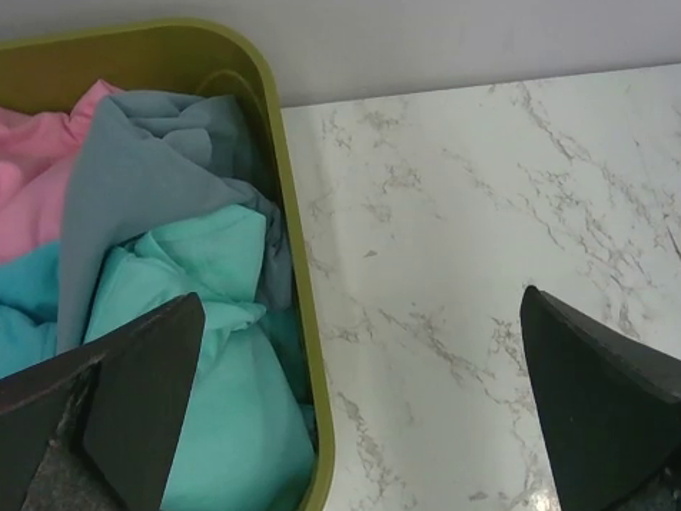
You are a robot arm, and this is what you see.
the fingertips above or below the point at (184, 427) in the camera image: above
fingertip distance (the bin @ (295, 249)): 0.21 m
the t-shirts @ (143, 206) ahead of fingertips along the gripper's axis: 0.12 m
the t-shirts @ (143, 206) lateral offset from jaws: 0.12 m to the left
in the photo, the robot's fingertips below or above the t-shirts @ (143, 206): below
